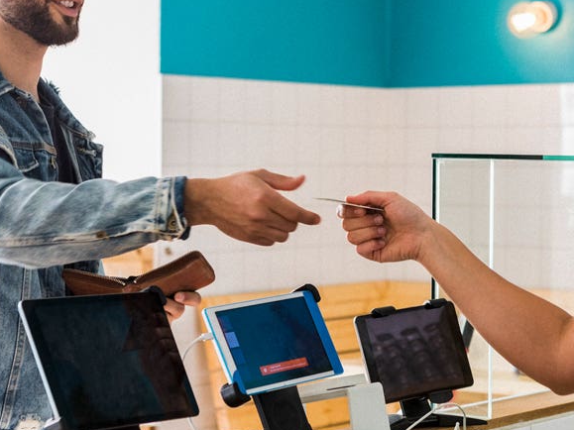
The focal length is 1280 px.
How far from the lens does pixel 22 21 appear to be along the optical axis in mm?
2147

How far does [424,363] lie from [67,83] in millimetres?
3182

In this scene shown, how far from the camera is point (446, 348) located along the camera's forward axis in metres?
2.30

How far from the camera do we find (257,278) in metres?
5.31

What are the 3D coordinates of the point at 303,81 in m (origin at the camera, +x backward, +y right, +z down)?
(-5.67, 0.08, -0.59)

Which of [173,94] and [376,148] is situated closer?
[173,94]

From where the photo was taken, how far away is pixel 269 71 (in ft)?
18.0

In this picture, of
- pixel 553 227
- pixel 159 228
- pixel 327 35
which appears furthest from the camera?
pixel 327 35

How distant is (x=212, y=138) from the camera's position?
16.9 ft

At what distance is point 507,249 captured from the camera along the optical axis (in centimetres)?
260

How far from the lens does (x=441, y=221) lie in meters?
2.51

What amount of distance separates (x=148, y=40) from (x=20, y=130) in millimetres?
3031

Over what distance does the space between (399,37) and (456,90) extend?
463 millimetres

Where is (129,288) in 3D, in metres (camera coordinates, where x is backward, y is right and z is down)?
(-2.03, -0.25, 0.12)

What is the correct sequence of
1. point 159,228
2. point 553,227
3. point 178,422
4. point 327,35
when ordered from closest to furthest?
point 159,228
point 553,227
point 178,422
point 327,35

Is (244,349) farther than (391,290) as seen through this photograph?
No

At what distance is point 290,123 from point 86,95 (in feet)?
2.97

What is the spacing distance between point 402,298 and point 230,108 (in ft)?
4.18

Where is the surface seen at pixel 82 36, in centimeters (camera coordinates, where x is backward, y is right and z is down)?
(-520, -82, -72)

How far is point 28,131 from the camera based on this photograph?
2.07 meters

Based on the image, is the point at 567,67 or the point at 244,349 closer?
the point at 244,349

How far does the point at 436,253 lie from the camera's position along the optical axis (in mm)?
1851

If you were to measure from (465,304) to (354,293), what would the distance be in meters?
3.96
